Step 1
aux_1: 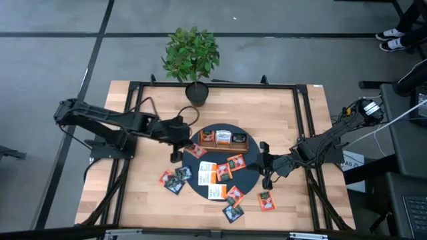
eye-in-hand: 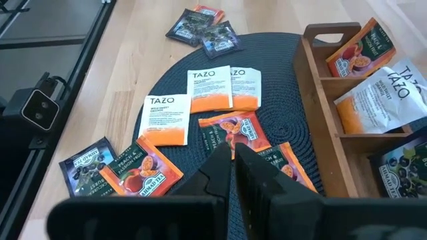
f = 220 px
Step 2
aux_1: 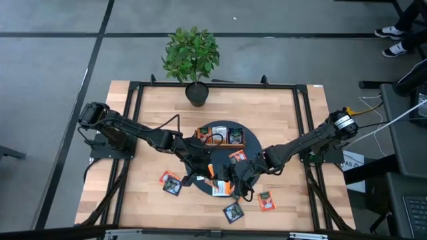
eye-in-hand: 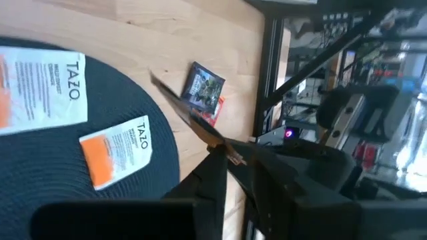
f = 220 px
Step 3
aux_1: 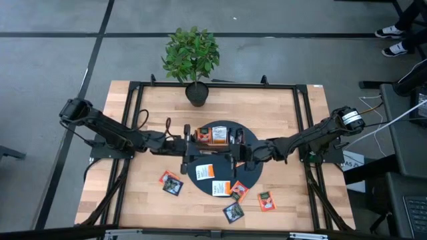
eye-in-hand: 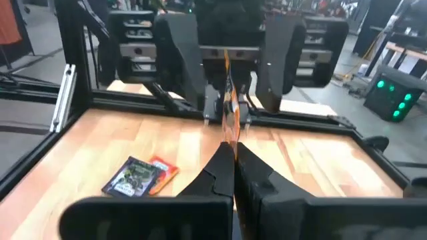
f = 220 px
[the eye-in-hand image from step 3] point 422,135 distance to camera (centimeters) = 258.1
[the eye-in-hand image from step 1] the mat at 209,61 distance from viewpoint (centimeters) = 34.9
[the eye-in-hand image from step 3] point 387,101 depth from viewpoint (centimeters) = 284.5
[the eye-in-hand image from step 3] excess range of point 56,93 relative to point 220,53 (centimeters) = 34.9
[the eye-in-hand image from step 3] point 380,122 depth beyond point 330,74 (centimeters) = 255.6
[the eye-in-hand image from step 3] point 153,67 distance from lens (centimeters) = 18.9
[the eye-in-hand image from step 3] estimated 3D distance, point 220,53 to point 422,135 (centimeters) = 349.0
